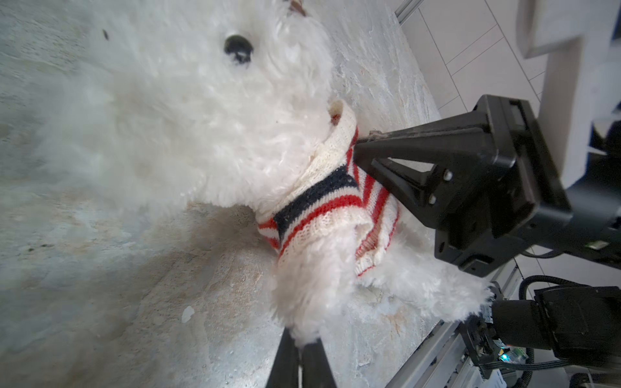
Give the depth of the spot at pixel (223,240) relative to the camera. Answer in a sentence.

From the viewpoint of this photo, the spot at pixel (223,240) is 17.1 centimeters away.

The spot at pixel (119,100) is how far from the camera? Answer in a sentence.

The range from the camera to the spot at pixel (119,100) is 8.2 centimeters.

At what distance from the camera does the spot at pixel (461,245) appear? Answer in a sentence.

In camera coordinates, the spot at pixel (461,245) has a depth of 13.4 centimeters.

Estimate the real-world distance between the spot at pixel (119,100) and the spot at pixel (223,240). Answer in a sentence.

As the crow flies, the spot at pixel (119,100) to the spot at pixel (223,240) is 10.9 centimeters.

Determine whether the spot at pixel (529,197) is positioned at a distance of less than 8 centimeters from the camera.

No.

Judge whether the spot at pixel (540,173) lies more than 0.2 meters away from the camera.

No.

